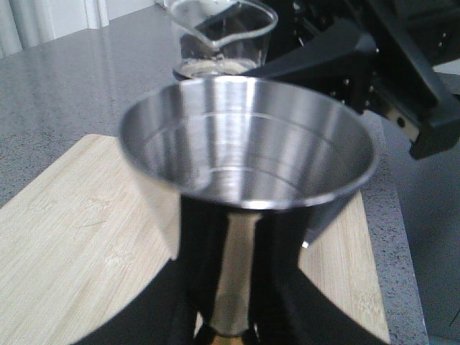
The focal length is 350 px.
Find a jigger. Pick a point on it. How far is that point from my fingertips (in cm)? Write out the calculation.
Where the fingertips would meet: at (229, 258), depth ≈ 11.6 cm
Jigger: at (254, 161), depth ≈ 10.5 cm
Ahead = object depth - fingertip depth = 10.5 - 11.6 = -1.1 cm
Right of the fingertips ≈ 0.8 cm
Down from the fingertips ≈ -3.2 cm
Straight-line distance = √(ahead² + right² + down²) = √((-1.1)² + 0.8² + (-3.2)²) = 3.5 cm
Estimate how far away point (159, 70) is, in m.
0.60
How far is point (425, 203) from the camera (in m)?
0.82
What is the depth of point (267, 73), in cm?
15.2
